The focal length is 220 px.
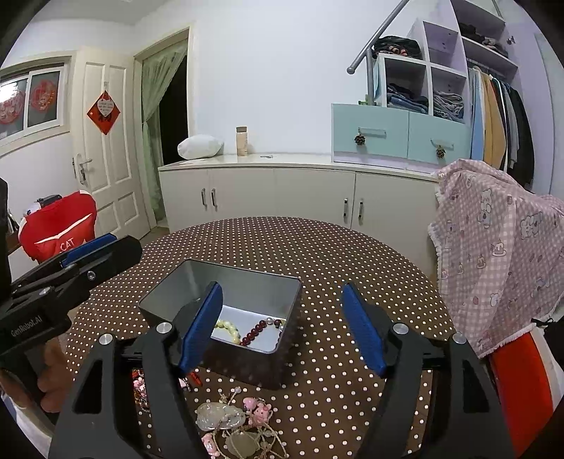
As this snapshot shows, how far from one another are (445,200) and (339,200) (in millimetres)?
500

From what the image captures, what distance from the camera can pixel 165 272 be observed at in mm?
326

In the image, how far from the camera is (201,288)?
0.256m

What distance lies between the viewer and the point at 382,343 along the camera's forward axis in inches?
2.59

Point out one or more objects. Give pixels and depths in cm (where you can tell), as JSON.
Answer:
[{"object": "tin", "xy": [243, 282], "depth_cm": 23.2}, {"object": "red bag", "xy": [60, 226]}]

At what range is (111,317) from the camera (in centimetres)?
21.8

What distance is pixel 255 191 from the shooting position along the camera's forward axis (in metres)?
1.053

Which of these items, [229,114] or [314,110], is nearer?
[314,110]

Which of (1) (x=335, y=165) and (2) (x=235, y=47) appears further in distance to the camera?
(2) (x=235, y=47)

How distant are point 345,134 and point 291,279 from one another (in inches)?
35.37

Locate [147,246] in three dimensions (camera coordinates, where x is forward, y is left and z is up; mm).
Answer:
(403, 287, -36)

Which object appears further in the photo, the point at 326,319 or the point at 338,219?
the point at 338,219

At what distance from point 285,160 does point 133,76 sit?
6.442ft

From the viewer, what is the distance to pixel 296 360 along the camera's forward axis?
18.9cm

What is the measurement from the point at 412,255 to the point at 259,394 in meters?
1.038

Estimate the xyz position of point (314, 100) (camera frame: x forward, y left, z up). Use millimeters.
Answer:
(1187, -208, 813)

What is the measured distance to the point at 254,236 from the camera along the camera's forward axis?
1.445ft

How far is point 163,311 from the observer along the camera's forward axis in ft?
0.657
